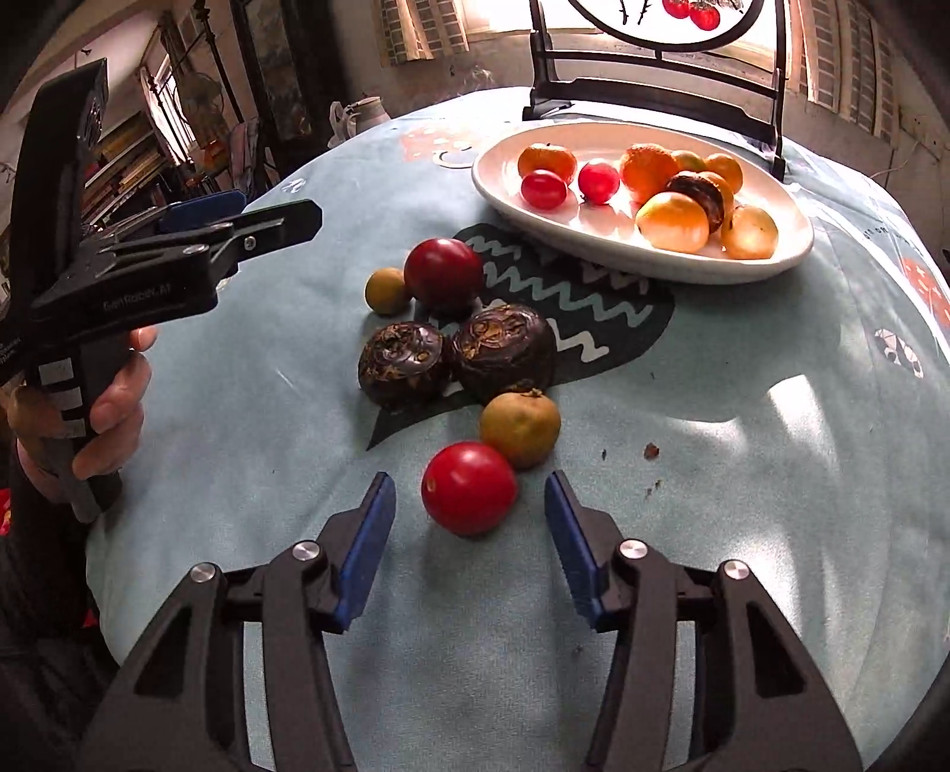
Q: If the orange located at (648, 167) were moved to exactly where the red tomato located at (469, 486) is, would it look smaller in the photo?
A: no
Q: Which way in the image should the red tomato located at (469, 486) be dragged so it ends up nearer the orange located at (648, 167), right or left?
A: right
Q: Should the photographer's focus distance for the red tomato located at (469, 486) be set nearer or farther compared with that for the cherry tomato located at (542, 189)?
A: nearer
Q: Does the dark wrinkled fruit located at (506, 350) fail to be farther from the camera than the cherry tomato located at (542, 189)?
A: yes
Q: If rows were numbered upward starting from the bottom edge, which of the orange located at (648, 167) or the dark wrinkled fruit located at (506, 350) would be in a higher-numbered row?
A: the orange
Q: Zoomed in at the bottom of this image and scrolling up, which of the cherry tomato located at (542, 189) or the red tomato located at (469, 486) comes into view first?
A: the red tomato
